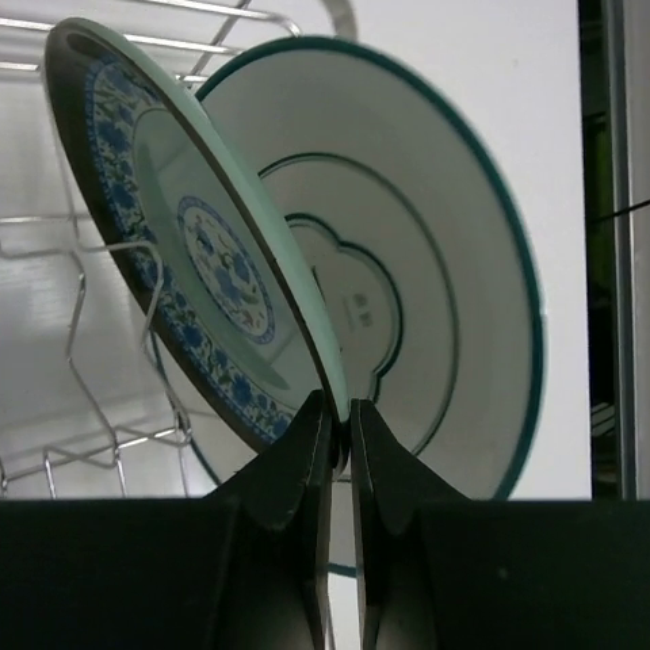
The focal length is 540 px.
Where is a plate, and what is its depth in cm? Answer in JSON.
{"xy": [396, 202], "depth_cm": 17.8}
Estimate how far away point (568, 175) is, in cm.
49.5
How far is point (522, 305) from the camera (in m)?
0.143
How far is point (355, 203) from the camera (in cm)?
19.1
